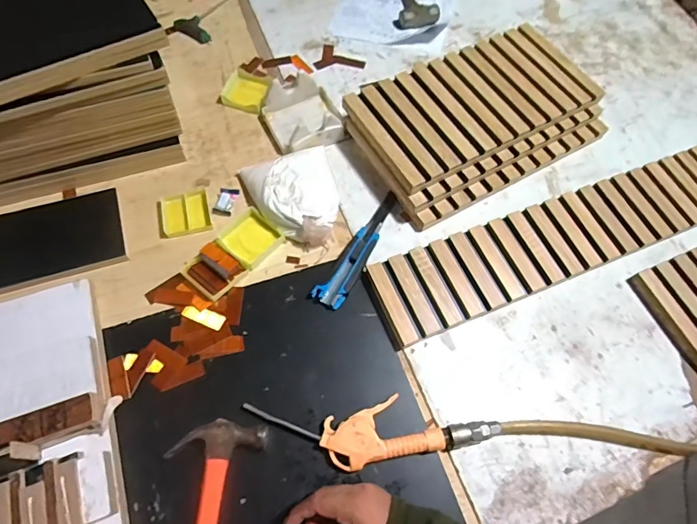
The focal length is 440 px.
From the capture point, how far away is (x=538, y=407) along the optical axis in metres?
0.52

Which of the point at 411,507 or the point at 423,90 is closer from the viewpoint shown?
the point at 411,507

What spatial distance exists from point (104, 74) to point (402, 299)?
0.45m

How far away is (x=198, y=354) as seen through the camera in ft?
1.70

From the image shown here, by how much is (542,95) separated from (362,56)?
303mm

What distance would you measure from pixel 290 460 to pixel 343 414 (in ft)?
0.25

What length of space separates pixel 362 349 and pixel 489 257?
209 millimetres

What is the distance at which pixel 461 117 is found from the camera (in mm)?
618

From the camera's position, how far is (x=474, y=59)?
66.9 centimetres

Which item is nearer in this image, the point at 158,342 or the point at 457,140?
the point at 158,342

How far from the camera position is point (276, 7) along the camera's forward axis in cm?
79.4

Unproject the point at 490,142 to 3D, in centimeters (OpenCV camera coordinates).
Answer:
(19.5, -16.5, 60.0)

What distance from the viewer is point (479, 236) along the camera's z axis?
588 millimetres

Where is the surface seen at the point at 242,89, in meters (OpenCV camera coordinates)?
(-0.170, -0.277, 0.697)

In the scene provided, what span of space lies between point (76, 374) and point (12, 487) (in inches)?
4.46

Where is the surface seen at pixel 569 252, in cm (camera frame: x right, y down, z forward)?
(29.9, -1.3, 58.9)

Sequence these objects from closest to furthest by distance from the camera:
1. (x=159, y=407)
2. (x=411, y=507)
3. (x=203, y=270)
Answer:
(x=411, y=507), (x=159, y=407), (x=203, y=270)

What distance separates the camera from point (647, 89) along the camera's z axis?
2.429ft

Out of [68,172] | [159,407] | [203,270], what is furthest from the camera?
[68,172]

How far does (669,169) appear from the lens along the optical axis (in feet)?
2.13

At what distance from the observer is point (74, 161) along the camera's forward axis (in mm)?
605

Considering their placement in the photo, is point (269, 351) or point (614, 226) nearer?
point (269, 351)

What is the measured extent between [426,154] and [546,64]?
262 mm
